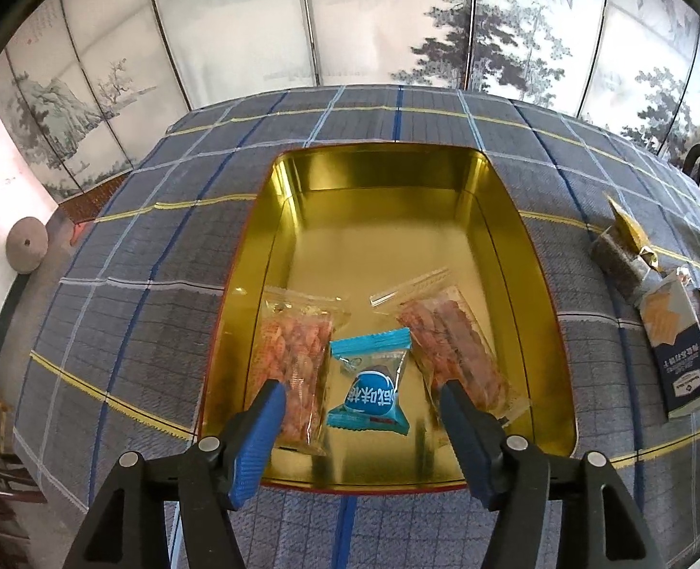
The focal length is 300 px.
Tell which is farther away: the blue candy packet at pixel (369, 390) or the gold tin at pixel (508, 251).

The gold tin is further away.

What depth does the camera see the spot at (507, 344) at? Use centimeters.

I'd say 17cm.

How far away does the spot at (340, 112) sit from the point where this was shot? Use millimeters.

The depth is 380mm.

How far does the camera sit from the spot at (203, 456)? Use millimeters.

65mm or so.

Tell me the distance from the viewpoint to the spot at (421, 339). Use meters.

The camera is 0.15m from the spot at (421, 339).

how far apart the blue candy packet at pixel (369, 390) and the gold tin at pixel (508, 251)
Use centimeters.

Around 14cm.

